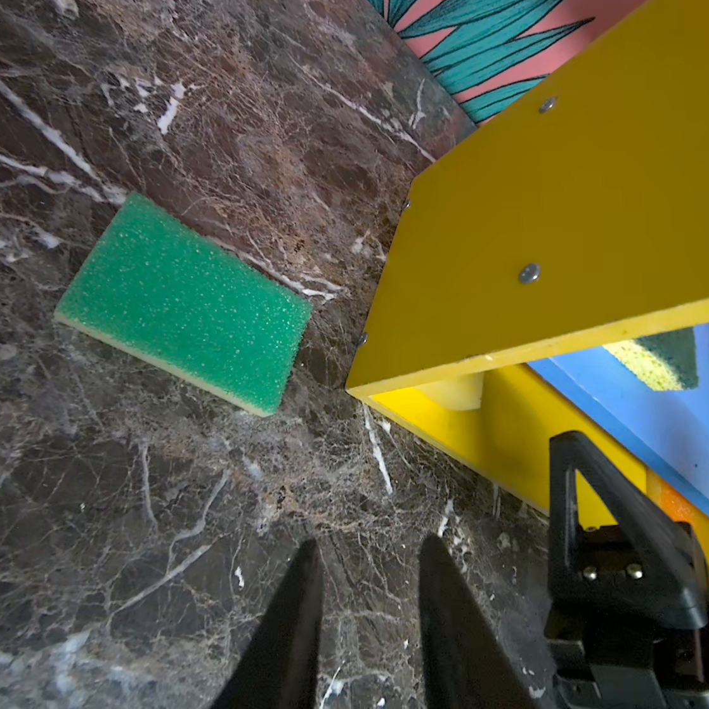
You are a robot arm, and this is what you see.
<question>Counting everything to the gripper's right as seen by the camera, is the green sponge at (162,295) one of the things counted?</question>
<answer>no</answer>
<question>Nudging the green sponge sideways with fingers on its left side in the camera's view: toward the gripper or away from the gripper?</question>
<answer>toward the gripper</answer>
